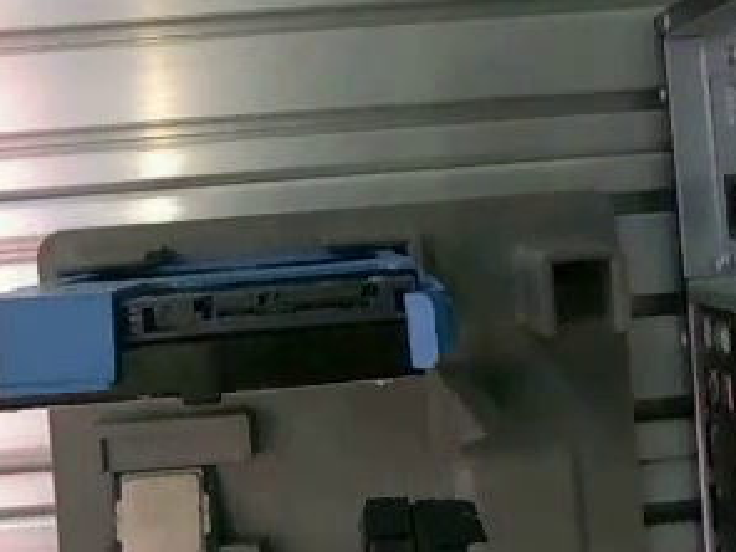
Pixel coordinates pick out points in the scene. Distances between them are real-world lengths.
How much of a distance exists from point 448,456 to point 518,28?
0.165m

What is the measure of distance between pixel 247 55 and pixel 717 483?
0.234m

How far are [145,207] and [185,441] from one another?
88 mm

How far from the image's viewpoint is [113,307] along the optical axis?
220mm

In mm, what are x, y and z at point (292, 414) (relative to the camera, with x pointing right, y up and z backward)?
(-28, -50, -374)

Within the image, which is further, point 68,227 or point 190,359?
point 68,227

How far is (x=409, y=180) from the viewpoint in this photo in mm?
378

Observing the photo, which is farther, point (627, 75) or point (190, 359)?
point (627, 75)

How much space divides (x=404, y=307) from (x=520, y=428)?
0.560 feet

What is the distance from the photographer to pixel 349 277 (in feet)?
0.785

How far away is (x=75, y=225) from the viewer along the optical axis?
0.375 metres

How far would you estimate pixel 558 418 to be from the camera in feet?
1.250

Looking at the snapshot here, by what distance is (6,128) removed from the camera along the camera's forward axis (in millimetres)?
372

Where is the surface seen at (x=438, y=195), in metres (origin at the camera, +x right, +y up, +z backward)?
(0.027, 0.031, -0.379)

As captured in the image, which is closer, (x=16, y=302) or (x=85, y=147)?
(x=16, y=302)

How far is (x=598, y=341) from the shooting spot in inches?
14.98

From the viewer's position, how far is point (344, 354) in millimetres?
225

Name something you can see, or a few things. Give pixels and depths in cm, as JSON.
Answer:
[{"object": "small square silver chip", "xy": [160, 513], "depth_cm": 36.6}, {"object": "disk", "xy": [220, 317], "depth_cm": 22.4}]
